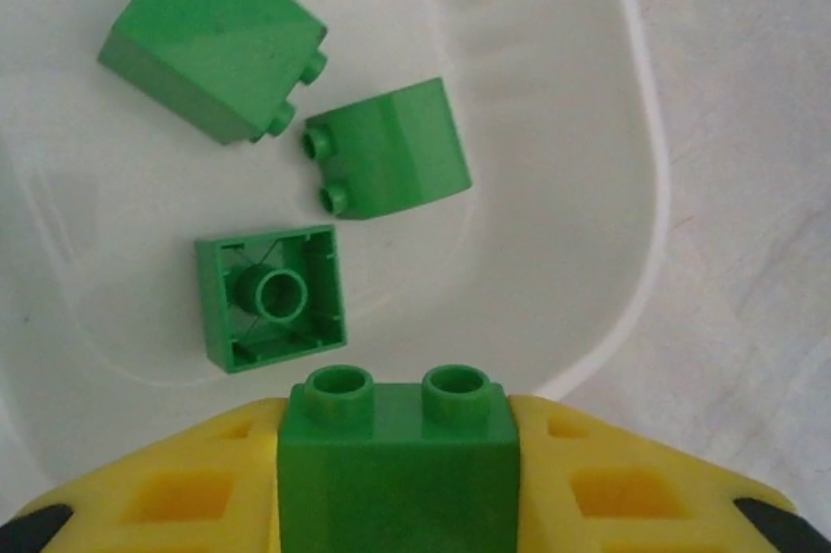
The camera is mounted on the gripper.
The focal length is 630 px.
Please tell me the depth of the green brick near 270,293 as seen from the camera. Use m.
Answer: Approximately 0.157 m
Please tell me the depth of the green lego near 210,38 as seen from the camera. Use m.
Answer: Approximately 0.134 m
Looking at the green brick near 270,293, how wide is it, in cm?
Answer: Approximately 3.5 cm
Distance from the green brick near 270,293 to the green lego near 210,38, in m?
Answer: Approximately 0.063 m
